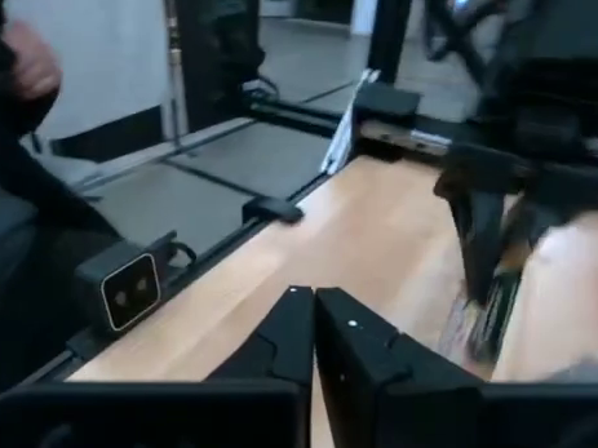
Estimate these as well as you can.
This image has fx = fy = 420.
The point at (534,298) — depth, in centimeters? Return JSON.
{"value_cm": 34.7}

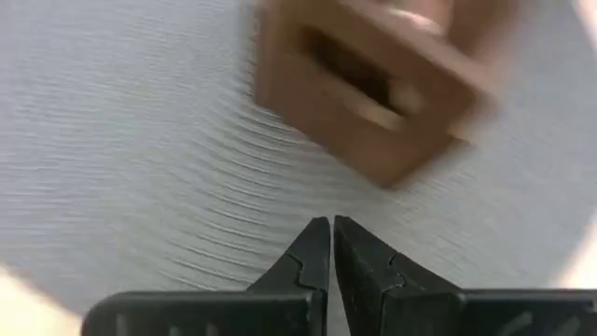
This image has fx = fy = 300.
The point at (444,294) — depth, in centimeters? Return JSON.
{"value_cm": 4.0}

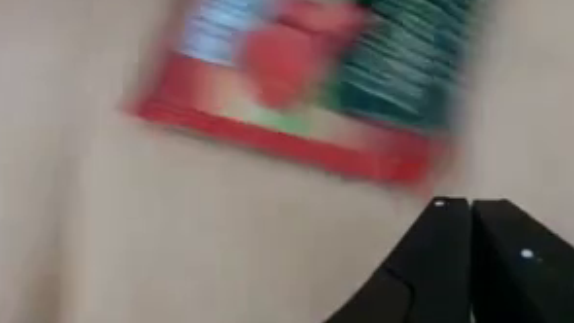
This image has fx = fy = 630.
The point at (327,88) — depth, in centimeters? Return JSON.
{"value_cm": 14.5}

